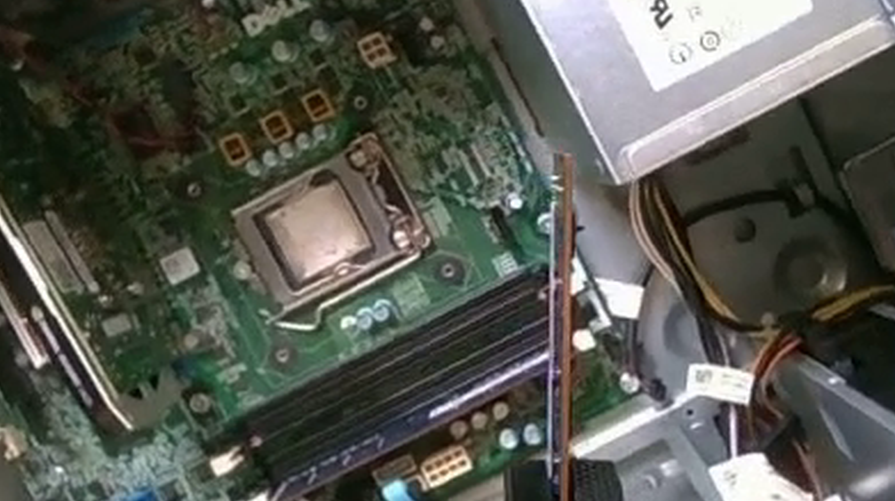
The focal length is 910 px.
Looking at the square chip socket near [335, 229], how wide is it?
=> 6.8 cm wide.
